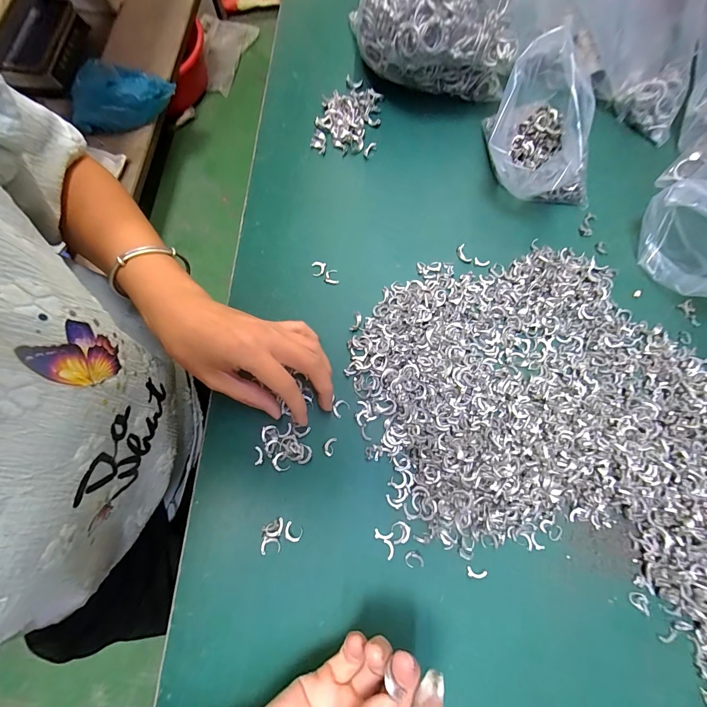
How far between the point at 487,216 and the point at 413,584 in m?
0.333

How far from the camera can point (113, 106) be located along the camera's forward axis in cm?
93.9

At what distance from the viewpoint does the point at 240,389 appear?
0.833 feet

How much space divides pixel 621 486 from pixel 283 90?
50.7 cm

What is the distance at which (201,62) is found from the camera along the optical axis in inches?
52.45

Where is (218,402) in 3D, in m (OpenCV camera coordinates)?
(-0.113, 0.041, 0.284)

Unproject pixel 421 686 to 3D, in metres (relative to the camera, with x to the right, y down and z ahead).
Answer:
(0.035, 0.173, 0.176)

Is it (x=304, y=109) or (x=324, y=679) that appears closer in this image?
(x=324, y=679)

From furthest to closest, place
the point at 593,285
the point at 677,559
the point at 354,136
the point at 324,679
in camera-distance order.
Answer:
the point at 354,136
the point at 593,285
the point at 677,559
the point at 324,679

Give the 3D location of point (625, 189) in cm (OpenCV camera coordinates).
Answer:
(28.1, -16.9, 35.0)

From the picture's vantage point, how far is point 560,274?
31.6 cm

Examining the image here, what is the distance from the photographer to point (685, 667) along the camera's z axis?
0.241 metres

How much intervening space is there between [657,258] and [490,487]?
0.894 ft

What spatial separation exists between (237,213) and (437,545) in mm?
1231

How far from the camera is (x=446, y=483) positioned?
262 mm

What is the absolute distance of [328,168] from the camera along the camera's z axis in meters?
0.360

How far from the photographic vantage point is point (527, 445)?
0.888 ft

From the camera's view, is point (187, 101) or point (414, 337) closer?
point (414, 337)

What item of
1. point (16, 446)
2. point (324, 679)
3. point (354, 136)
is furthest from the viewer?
point (354, 136)

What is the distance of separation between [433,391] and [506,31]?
0.330 metres

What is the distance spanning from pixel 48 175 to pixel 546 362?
0.435 meters

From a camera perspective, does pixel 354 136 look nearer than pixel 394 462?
No

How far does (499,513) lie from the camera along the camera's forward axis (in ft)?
0.852
